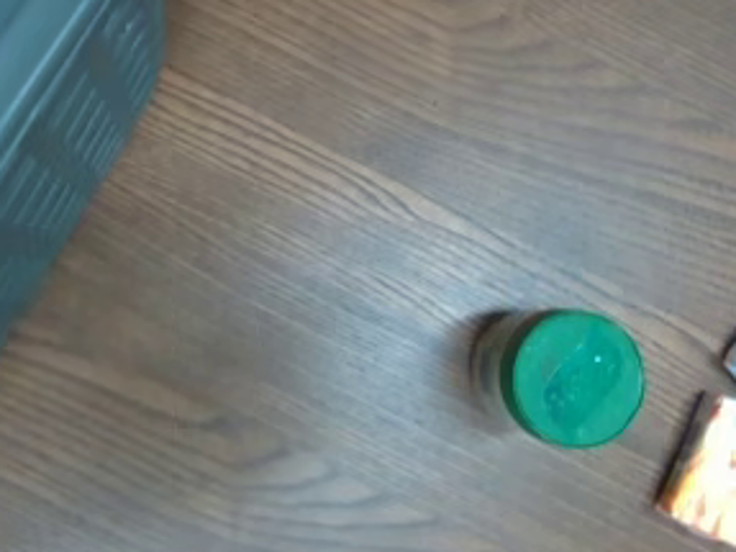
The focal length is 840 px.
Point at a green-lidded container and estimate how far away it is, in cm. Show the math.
Location: (555, 358)
Opposite edges: (557, 311), (557, 445)
Apparent size = 445 - 311 = 134 px
Physical size ≈ 6.3 cm
Distance from the camera = focal length · physical size / apparent size = 840 · 6.3 / 134 = 39.5 cm
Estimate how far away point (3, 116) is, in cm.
21.7
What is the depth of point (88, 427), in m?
0.457
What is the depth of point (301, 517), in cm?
46.1
